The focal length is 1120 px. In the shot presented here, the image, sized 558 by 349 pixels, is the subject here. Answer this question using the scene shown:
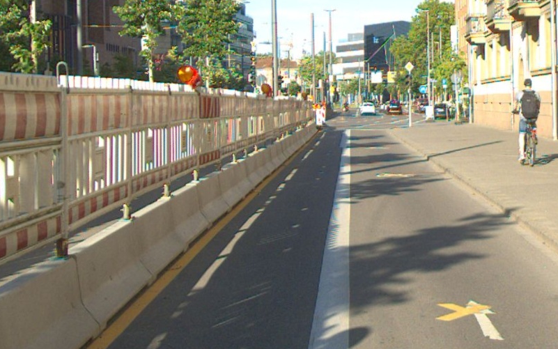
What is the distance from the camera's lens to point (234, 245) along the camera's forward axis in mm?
11537

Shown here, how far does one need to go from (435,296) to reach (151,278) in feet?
7.61

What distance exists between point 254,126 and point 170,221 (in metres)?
10.4

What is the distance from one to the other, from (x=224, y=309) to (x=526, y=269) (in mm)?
3002

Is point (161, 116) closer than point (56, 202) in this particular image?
No

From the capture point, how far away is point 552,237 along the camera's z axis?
1188cm

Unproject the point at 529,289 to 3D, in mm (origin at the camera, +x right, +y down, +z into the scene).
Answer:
(1959, 860, 8738)

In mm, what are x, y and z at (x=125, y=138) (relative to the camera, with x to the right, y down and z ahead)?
(-1229, -281, 9208)

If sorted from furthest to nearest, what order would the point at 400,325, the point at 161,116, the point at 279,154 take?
the point at 279,154, the point at 161,116, the point at 400,325

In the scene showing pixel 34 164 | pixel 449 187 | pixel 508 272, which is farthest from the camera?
pixel 449 187

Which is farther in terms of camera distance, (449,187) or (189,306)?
(449,187)

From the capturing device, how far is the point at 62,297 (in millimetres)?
6882

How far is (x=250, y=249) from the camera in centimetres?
1129

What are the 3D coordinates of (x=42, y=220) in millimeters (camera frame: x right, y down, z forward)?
(-1382, 254, 6834)

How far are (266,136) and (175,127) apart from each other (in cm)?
1243

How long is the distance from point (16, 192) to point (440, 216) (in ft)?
28.3

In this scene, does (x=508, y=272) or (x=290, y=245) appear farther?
(x=290, y=245)

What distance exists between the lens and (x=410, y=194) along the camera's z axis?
17.5 metres

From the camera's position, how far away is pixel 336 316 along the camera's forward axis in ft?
25.7

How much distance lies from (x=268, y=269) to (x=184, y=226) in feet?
6.94

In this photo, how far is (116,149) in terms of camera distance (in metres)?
8.90

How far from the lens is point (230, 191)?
632 inches

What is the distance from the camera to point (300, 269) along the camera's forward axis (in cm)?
990
